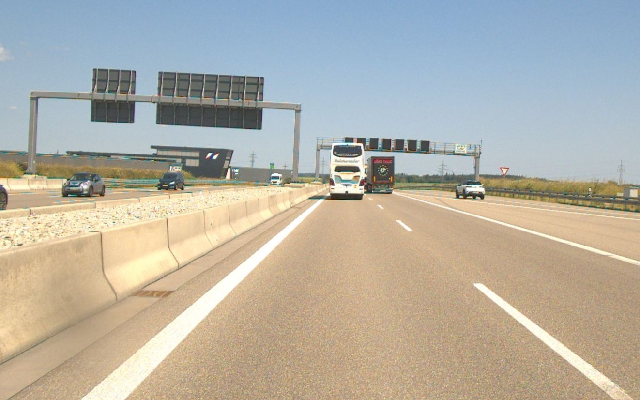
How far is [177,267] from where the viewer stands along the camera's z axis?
42.4 ft

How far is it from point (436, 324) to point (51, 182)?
60.0m

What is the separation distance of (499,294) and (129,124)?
58681 millimetres

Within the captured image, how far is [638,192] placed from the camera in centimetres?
5837

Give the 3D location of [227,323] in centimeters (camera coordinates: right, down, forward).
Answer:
(-99, 125, 844)

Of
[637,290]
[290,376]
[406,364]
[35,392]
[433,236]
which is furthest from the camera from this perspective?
[433,236]

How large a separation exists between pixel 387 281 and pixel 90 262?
16.0ft

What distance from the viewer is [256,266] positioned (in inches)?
550

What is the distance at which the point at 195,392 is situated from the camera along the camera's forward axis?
5764 millimetres

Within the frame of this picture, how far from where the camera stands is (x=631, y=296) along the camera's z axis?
34.9 feet

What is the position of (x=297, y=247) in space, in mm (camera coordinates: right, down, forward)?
(-513, 1024, 17744)

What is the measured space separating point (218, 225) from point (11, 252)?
982 centimetres

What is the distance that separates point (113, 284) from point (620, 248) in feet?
43.8

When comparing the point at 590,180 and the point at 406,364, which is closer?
the point at 406,364

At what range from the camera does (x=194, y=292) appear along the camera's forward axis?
34.8 ft

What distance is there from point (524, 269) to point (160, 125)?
55330 mm

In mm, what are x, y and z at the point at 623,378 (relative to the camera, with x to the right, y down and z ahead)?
(2429, 1367, 6195)

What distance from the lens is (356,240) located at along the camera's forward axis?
20.2 m

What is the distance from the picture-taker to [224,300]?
9.98m

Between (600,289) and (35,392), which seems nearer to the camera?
(35,392)

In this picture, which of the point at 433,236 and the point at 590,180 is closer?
the point at 433,236

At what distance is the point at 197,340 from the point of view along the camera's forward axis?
7.54m

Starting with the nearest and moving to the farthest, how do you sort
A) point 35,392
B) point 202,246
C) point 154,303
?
point 35,392
point 154,303
point 202,246
